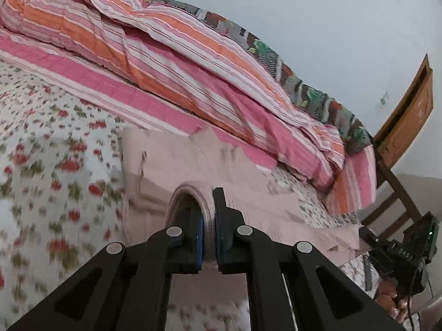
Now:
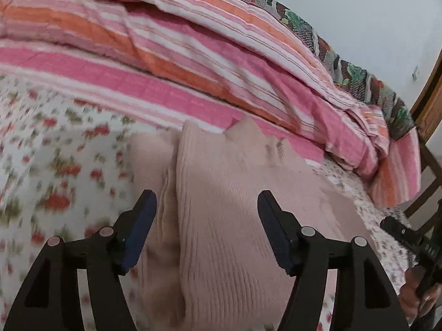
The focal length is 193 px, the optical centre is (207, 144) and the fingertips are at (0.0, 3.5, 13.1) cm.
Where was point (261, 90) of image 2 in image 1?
[222, 106]
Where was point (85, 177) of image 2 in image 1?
[90, 153]
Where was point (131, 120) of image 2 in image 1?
[121, 120]
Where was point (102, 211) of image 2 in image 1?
[100, 176]
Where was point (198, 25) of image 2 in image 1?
[177, 52]
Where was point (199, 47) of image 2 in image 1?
[176, 69]
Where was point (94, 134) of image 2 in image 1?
[95, 125]
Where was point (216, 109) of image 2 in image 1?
[185, 118]
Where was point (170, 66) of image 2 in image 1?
[153, 82]
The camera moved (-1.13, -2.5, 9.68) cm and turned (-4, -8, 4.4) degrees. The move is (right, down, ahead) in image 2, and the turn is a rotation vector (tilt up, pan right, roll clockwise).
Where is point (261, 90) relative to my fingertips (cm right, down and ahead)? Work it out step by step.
Same point in image 1: (222, 106)
Lens distortion: too large to triangulate
Depth ≈ 33.2 cm
Right of the camera ≈ 9.8 cm
Down from the camera ≈ -9.8 cm
Offset = (right, down, depth) − fingertips = (9.8, -9.8, 33.2) − (0.0, 3.5, 13.1) = (9.8, -13.3, 20.1) cm
Is that point where the fingertips would close? no
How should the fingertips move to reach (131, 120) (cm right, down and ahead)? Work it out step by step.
Same point in image 1: (121, 120)
Lens distortion: too large to triangulate
Depth ≈ 24.7 cm
Right of the camera ≈ -10.3 cm
Down from the camera ≈ -3.3 cm
Offset = (right, down, depth) − fingertips = (-10.3, -3.3, 24.7) − (0.0, 3.5, 13.1) = (-10.3, -6.8, 11.6) cm
Is that point where the fingertips would close? no
